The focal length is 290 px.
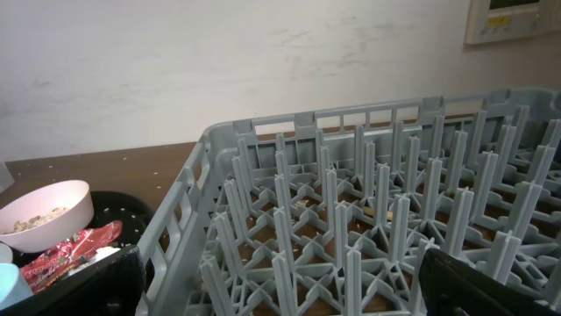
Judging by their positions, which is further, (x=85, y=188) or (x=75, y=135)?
(x=75, y=135)

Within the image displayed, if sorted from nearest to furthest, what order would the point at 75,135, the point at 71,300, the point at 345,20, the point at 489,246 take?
the point at 71,300, the point at 489,246, the point at 345,20, the point at 75,135

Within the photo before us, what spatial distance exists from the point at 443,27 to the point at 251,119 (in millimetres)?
406

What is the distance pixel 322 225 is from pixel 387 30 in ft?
1.326

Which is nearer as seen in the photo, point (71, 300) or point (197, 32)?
point (71, 300)

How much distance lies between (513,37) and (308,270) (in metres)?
0.580

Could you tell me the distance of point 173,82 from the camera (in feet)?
1.957

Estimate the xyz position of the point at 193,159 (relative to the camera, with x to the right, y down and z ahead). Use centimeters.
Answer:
(-10.2, 0.2, 34.4)

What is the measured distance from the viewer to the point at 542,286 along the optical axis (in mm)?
238

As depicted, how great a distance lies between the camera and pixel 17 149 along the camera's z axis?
2.271 ft

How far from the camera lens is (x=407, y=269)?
267 millimetres

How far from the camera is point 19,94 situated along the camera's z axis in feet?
2.046

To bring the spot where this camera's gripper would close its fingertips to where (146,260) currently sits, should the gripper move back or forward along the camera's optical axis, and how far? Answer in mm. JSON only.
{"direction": "forward", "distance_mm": 126}

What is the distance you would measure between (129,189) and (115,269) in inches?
18.60

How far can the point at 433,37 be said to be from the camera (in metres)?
0.535

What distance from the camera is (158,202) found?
1.477 feet

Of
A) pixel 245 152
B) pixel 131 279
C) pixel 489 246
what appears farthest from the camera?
pixel 245 152

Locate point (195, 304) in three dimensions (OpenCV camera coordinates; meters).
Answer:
(-0.079, 0.140, 0.270)

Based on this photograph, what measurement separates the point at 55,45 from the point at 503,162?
796 mm

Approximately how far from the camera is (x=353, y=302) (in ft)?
0.717

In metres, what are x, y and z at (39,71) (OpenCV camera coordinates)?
(-0.505, -0.182, 0.597)

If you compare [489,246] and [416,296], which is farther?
[489,246]

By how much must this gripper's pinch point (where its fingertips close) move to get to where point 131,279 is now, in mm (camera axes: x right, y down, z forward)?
(-46, 3, -6)

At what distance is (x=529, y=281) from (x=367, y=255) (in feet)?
0.439

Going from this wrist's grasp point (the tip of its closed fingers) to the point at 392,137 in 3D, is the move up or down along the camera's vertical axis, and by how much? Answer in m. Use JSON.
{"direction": "up", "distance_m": 0.063}

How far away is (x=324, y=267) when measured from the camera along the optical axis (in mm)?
280

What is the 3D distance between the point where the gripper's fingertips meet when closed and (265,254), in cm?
22.1
